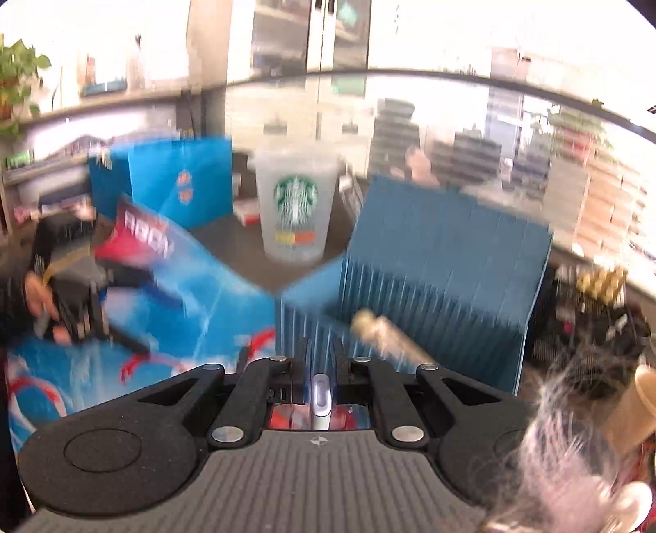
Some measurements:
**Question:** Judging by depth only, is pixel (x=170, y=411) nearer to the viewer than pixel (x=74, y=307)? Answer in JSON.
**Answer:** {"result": true}

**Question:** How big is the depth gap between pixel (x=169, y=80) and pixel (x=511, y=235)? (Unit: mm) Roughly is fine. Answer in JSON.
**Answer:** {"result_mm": 581}

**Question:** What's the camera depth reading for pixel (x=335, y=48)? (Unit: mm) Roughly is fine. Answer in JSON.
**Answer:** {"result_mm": 1132}

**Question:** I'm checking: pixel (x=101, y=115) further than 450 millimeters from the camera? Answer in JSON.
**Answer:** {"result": true}

